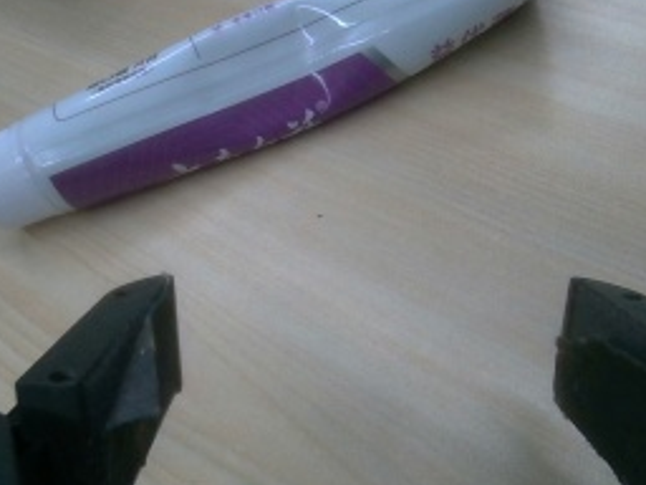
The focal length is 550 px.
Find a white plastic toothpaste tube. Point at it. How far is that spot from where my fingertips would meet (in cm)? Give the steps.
Where the fingertips would meet: pixel (360, 302), depth ≈ 11.2 cm
White plastic toothpaste tube: pixel (283, 66), depth ≈ 16.3 cm
Forward = object depth - fingertip depth = 16.3 - 11.2 = 5.1 cm
Right of the fingertips ≈ -1.9 cm
Down from the fingertips ≈ -6.7 cm
Total distance = √(forward² + right² + down²) = √(5.1² + (-1.9)² + (-6.7)²) = 8.6 cm
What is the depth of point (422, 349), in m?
0.138
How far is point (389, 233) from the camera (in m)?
0.156
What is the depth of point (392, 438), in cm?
12.8
